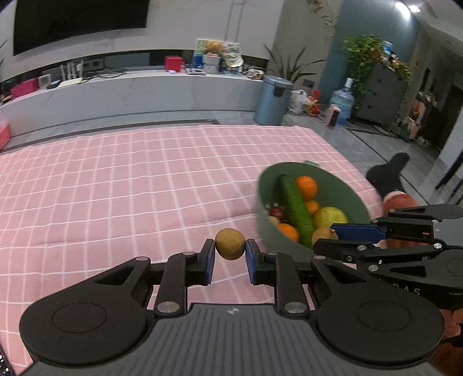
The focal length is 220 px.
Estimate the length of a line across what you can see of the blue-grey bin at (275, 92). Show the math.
Real span ≈ 23.0 cm
Edge pixels: (258, 97), (287, 106)
Span in pixels = sqrt((287 - 258)^2 + (106 - 97)^2) = 30 px
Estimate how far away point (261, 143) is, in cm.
56.4
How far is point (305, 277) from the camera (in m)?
0.09
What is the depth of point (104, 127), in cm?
128.5
